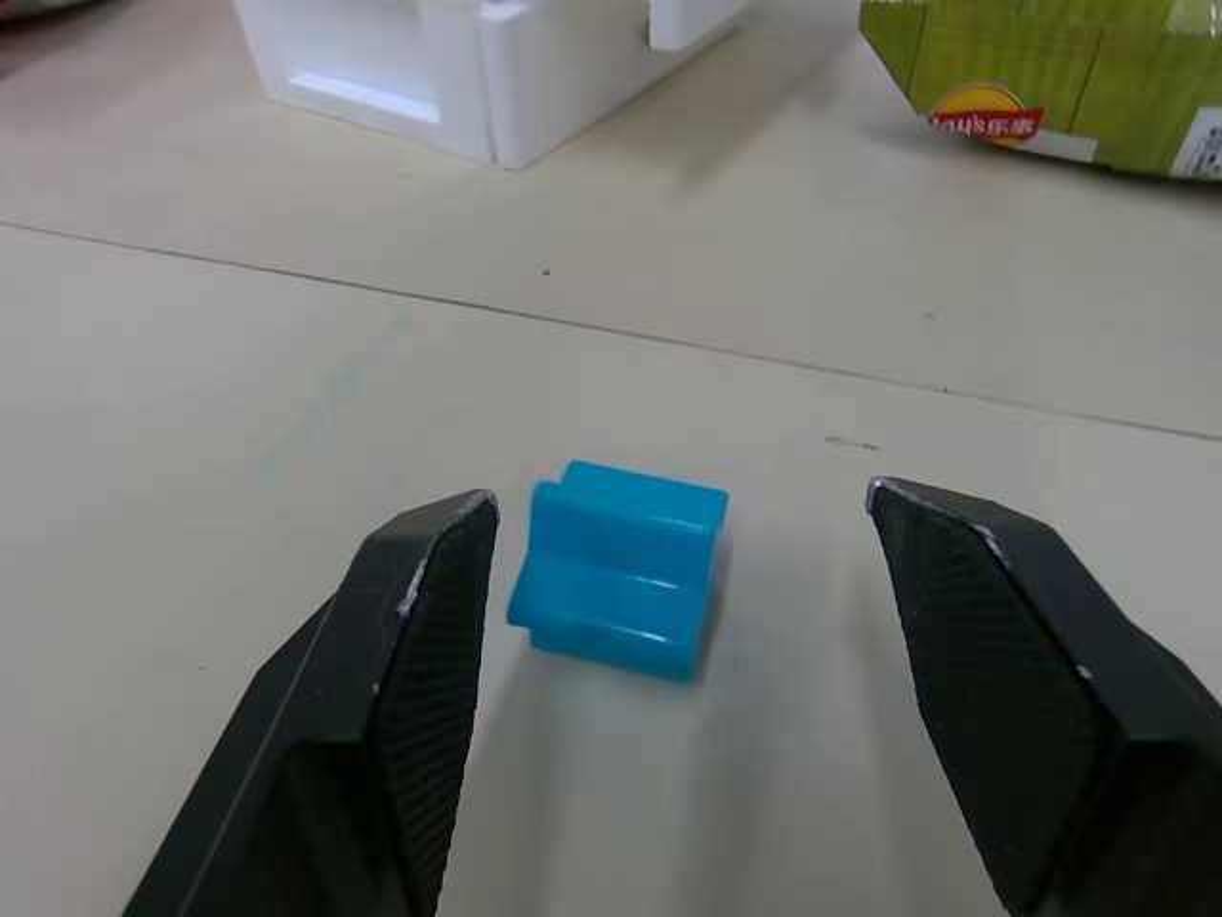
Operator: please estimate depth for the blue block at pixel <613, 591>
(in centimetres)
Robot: 11.6cm
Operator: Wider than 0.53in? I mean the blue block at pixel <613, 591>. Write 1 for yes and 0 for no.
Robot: 1
